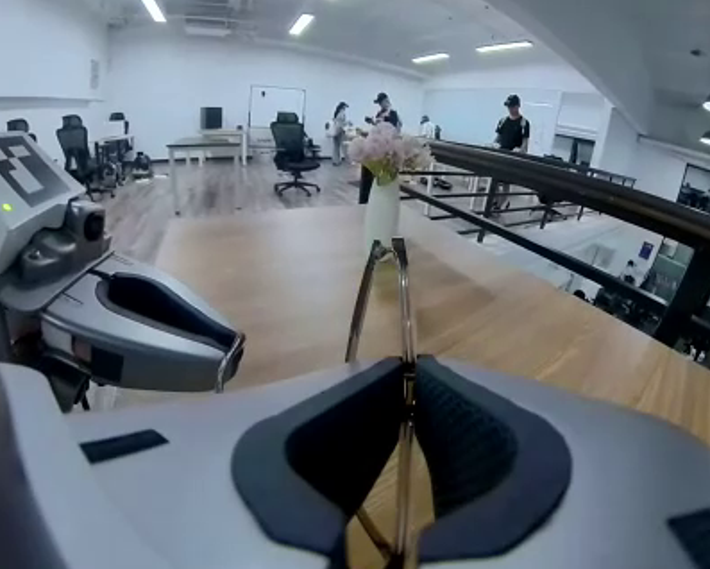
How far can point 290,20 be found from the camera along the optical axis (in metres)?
3.771

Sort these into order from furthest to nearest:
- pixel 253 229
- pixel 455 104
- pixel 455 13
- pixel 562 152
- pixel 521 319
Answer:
1. pixel 455 104
2. pixel 562 152
3. pixel 455 13
4. pixel 253 229
5. pixel 521 319

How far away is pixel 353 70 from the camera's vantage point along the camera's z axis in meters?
4.844

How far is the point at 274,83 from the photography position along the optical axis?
4.663m

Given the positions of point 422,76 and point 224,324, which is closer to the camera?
point 224,324

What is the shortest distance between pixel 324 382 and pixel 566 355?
0.437 m

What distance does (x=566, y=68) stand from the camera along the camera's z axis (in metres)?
2.709

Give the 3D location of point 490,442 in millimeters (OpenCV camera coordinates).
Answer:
(35, 46, 67)

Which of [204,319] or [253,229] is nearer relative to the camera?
[204,319]

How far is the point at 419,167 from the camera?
18.26 inches

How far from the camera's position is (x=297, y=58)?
14.731 feet

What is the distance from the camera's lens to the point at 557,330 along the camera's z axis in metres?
0.406

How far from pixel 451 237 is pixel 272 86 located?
5919mm

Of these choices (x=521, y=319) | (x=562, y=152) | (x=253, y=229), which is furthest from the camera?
(x=562, y=152)

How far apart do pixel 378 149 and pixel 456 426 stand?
43.8cm

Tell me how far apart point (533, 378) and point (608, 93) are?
435.6cm

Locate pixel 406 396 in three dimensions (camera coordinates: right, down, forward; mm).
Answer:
(20, 47, 111)

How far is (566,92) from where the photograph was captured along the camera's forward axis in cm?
291.7

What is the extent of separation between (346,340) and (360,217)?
540mm

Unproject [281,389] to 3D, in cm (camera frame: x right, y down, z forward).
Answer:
(-2.4, 3.4, 8.9)

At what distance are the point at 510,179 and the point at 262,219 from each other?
75.4 centimetres

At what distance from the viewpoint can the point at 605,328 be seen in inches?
15.50

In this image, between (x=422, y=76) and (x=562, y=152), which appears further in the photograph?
(x=422, y=76)
